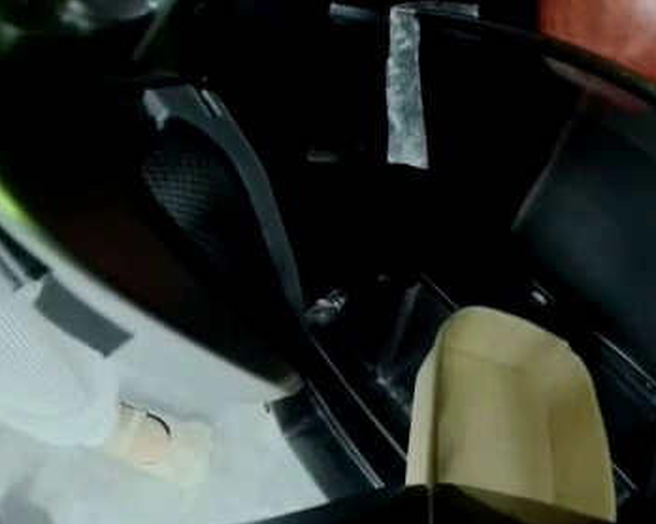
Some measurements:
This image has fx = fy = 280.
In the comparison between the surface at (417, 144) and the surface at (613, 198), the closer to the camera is the surface at (417, 144).
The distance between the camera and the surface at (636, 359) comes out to 0.17 m.
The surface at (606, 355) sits 0.20 m from the camera.
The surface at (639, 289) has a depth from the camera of 0.17 m.
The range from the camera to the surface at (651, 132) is 0.15 m.
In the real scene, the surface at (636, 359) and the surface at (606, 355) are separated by 0.04 m, point to point.
